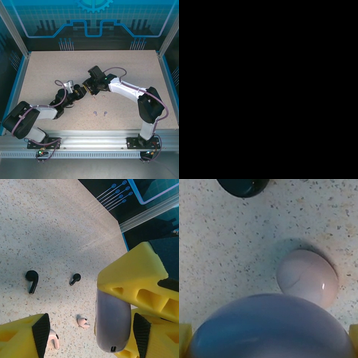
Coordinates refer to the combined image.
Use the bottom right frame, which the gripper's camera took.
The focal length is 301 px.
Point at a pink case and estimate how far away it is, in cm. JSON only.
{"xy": [307, 277], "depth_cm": 21.3}
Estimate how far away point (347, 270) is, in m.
0.213
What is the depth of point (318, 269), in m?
0.209
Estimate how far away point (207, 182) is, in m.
0.264
